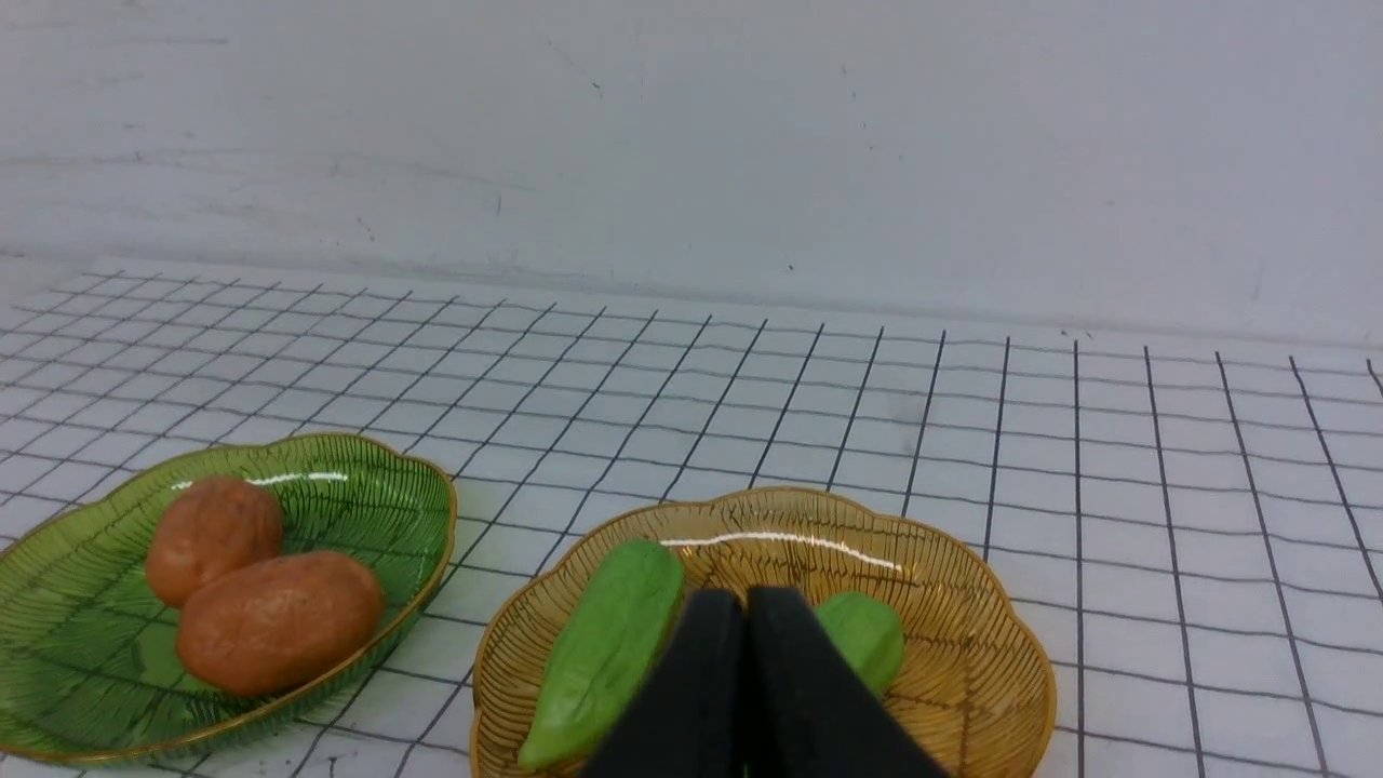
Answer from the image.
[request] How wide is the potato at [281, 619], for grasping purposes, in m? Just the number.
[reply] 0.062
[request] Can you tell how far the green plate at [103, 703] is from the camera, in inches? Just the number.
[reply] 19.2
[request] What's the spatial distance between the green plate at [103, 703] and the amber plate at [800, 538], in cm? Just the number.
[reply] 35.8
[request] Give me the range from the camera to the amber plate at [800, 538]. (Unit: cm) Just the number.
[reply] 52.0
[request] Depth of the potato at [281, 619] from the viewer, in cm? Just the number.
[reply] 45.6
